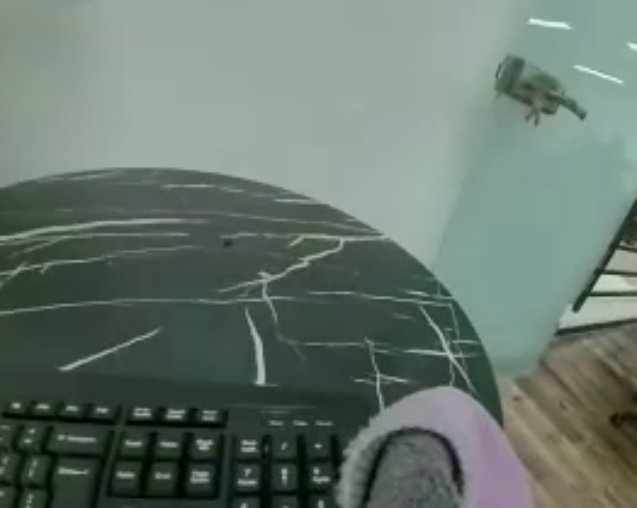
* **the surface at <378, 212> distance from viewpoint:** 87.0 cm
* **the surface at <460, 69> distance from viewpoint:** 76.2 cm
* **the surface at <365, 54> distance from viewpoint:** 70.0 cm
